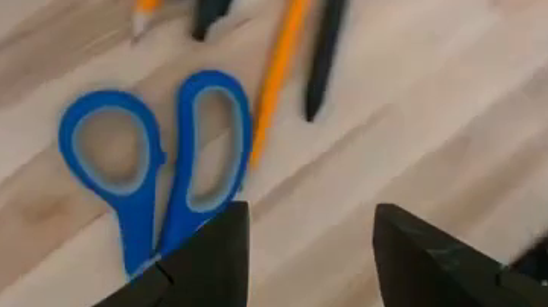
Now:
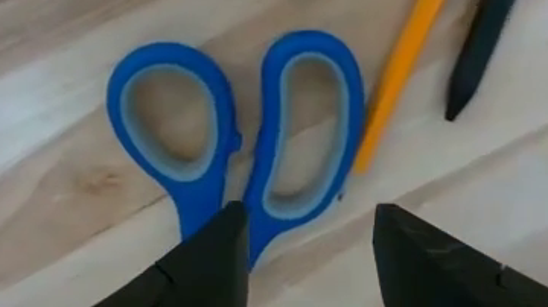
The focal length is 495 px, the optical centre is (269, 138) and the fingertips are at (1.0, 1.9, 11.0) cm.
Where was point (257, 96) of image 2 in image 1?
[173, 123]
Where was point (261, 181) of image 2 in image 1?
[183, 187]
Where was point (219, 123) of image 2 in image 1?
[151, 147]
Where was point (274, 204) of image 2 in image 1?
[195, 202]
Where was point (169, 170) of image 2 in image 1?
[113, 189]
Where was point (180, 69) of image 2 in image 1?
[120, 109]
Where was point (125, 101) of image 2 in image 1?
[75, 138]
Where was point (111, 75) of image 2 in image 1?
[62, 119]
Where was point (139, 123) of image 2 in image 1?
[85, 155]
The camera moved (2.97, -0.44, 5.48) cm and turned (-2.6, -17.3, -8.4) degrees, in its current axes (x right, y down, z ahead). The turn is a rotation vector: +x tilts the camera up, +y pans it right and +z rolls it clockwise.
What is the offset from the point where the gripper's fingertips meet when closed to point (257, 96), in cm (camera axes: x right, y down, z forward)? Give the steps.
Same point in image 1: (173, 123)
Lens distortion: small
With the camera's turn undone = (173, 123) rotated by (2.6, 17.3, 8.4) degrees = (328, 98)
Disparity in x = 328 - 257 = 71 px
Pixels from centre = 328 - 269 = 59 px
Depth = (focal length × move right - pixels from centre × move ahead) / disparity = (495 × 2.97 - 59 × 5.48) / 71 = (1470.15 - 323.32) / 71 = 1146.83 / 71 = 16.2 cm
Right of the camera = (x - centre x) × depth / focal length = (257 - 269) × 16.2 / 495 = -0.4 cm
Down from the camera = (y - centre y) × depth / focal length = (96 - 138) × 16.2 / 495 = -1.4 cm
From the fingertips = (right, down, depth) - fingertips = (-0.4, -1.4, 16.2) - (1.0, 1.9, 11.0) = (-1.4, -3.3, 5.2) cm
Is that point where the fingertips would close? no
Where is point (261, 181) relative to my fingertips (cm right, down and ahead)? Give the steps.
Same point in image 1: (183, 187)
Lens distortion: small
With the camera's turn undone = (183, 187) rotated by (2.6, 17.3, 8.4) degrees = (329, 162)
Disparity in x = 329 - 261 = 68 px
Pixels from centre = 329 - 269 = 60 px
Depth = (focal length × move right - pixels from centre × move ahead) / disparity = (495 × 2.97 - 60 × 5.48) / 68 = (1470.15 - 328.8) / 68 = 1141.35 / 68 = 16.8 cm
Right of the camera = (x - centre x) × depth / focal length = (261 - 269) × 16.8 / 495 = -0.3 cm
Down from the camera = (y - centre y) × depth / focal length = (181 - 138) × 16.8 / 495 = 1.5 cm
From the fingertips = (right, down, depth) - fingertips = (-0.3, 1.5, 16.8) - (1.0, 1.9, 11.0) = (-1.3, -0.4, 5.8) cm
Is that point where the fingertips would close? no
